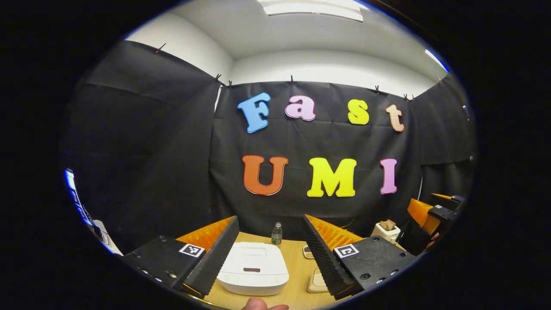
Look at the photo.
Q: Tell me the distance between the camera and the surface at x=271, y=219. I need it in centimeters. Leave out the unit.
A: 79.3
Q: Next, the distance between the surface at x=271, y=219 and the surface at x=335, y=127. I need it in centimeters. Leave out the unit.
A: 80.3
Q: The surface at x=333, y=128 is how far from the camera? I need it in centimeters. Leave out the unit.
A: 84.4
Q: Is the surface at x=335, y=127 less than 100 centimetres away from where the picture was taken? Yes or no?
A: Yes
